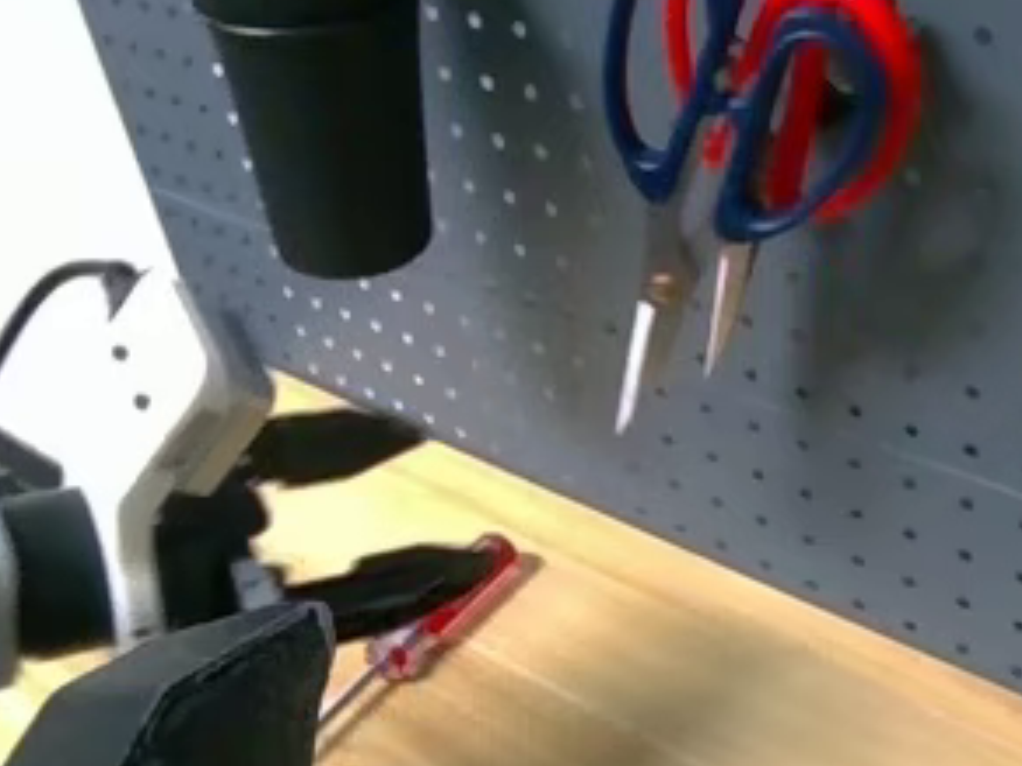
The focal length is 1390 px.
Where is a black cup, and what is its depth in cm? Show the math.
Location: (320, 47)
Edge pixels: (239, 113), (418, 53)
Apparent span = √((418 − 239)² + (113 − 53)²) = 189 px
Physical span ≈ 6.6 cm
Distance = focal length × physical span / apparent span = 1390 × 6.6 / 189 = 48.5 cm
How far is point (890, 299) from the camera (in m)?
0.491
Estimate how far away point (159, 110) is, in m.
0.728
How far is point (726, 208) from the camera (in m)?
0.418
